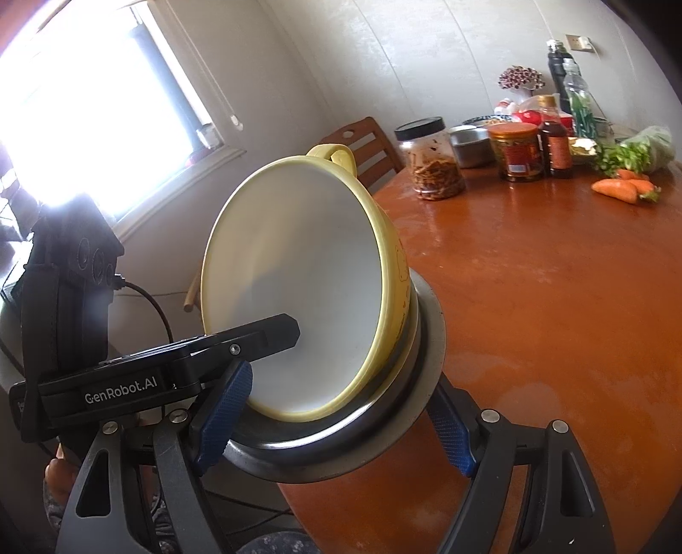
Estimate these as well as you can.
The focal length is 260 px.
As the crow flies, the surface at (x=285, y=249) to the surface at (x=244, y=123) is 115.6 centimetres.
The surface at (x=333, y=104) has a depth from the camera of 122.4 centimetres.
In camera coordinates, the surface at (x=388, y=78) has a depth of 95.1 centimetres.
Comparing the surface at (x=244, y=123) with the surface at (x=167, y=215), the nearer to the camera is the surface at (x=167, y=215).
